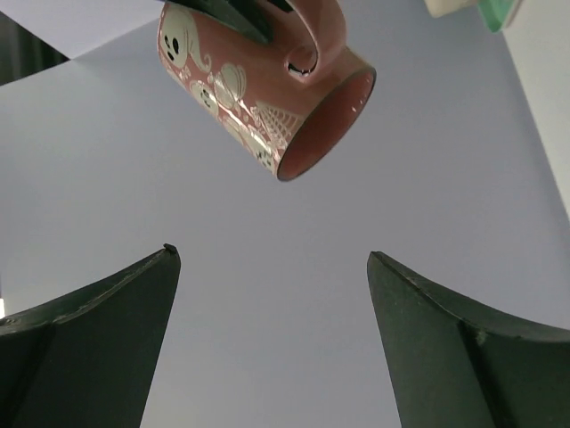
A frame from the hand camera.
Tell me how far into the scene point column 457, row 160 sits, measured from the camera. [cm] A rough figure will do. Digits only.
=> 63
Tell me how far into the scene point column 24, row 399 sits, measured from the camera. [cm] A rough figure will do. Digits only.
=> 6
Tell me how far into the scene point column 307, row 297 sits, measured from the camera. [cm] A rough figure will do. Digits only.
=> 67
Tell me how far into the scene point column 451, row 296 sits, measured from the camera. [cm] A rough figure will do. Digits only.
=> 9
